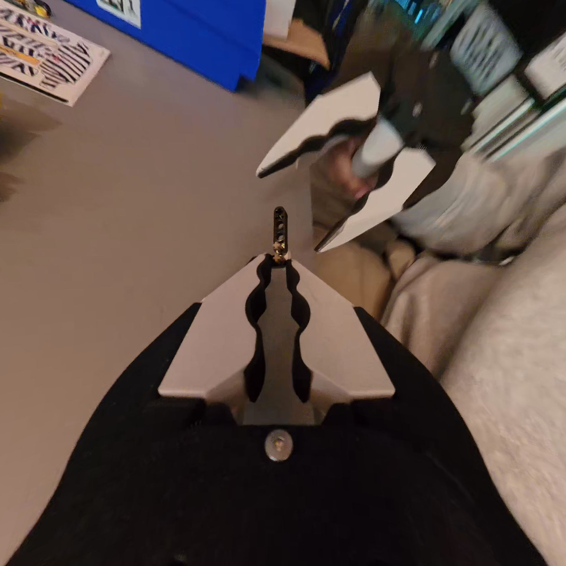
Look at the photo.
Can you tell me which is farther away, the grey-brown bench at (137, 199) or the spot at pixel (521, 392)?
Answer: grey-brown bench at (137, 199)
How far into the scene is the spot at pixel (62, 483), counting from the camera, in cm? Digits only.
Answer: 4.7
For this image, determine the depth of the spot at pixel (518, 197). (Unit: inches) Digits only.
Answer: 10.7
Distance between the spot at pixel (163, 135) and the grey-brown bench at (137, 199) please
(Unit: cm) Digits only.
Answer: 8.8
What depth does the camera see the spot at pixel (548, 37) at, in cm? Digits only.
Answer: 12.1
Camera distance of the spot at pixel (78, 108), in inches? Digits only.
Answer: 7.7
